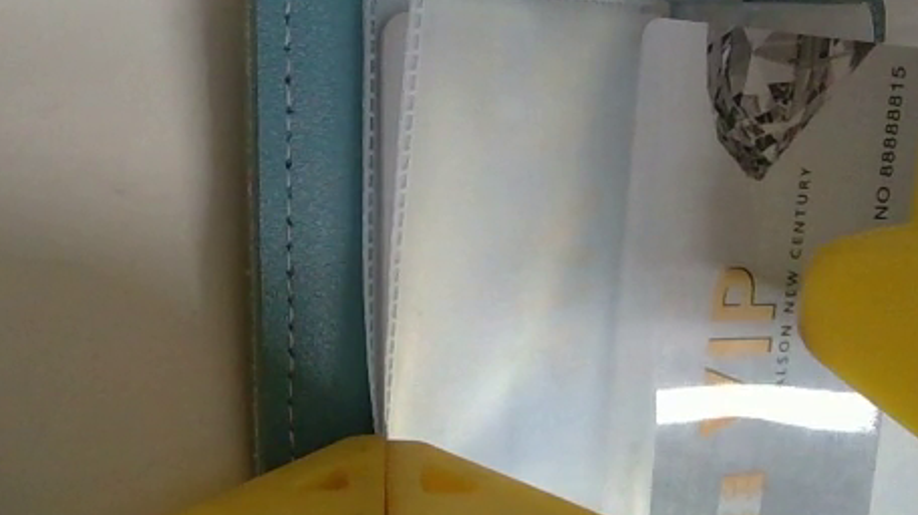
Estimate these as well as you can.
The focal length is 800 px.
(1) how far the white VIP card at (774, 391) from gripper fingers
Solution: roughly 6.7 cm
